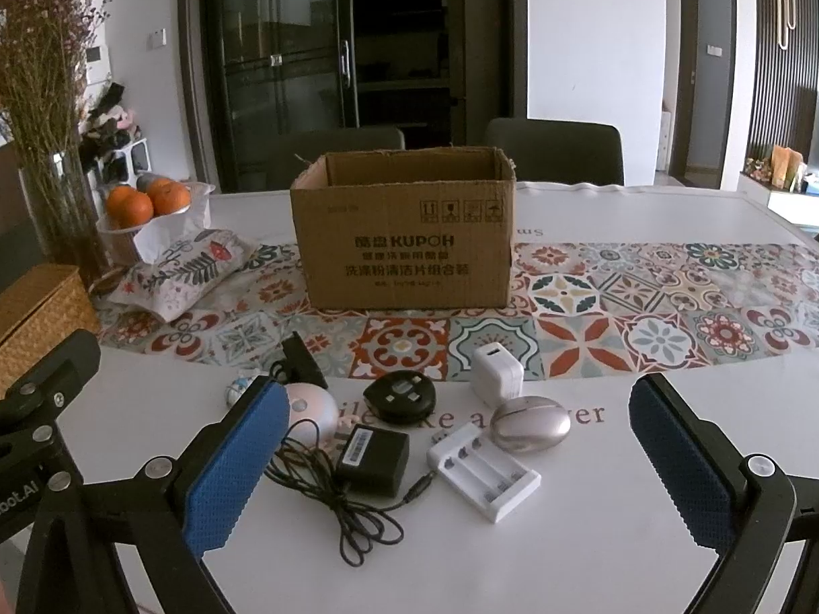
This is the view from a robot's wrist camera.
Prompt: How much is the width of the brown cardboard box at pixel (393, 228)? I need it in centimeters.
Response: roughly 22.6cm

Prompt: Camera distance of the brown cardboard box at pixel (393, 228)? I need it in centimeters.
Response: roughly 41.2cm

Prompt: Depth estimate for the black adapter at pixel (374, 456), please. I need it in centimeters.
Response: roughly 25.9cm

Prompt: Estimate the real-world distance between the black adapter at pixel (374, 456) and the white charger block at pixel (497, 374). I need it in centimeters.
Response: roughly 11.4cm

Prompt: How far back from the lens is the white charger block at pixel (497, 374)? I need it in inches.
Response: roughly 12.4in

